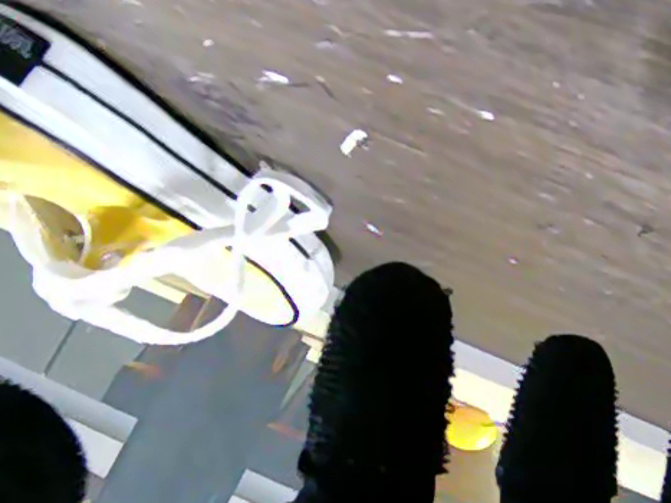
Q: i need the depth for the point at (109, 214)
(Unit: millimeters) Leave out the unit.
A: 309
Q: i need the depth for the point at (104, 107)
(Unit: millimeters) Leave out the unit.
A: 286
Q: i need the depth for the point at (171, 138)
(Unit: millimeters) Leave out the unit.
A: 304
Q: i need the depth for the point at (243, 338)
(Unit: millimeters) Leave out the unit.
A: 531
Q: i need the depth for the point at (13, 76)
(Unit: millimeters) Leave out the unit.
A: 275
